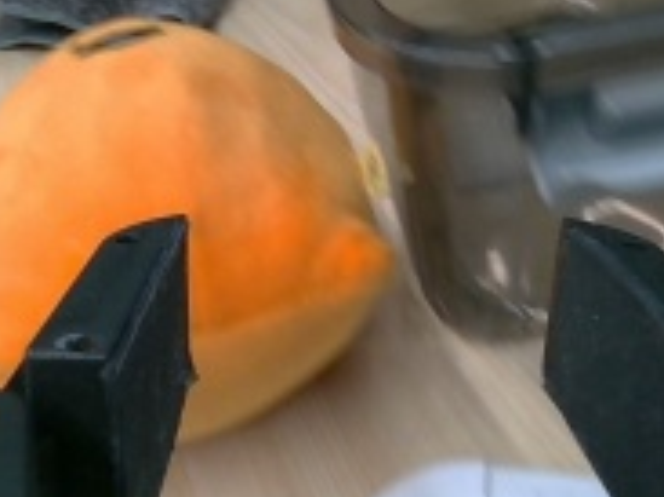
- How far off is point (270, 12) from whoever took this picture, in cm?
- 43.3 cm from the camera.
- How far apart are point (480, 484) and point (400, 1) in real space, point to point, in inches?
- My estimate is 9.6 in.
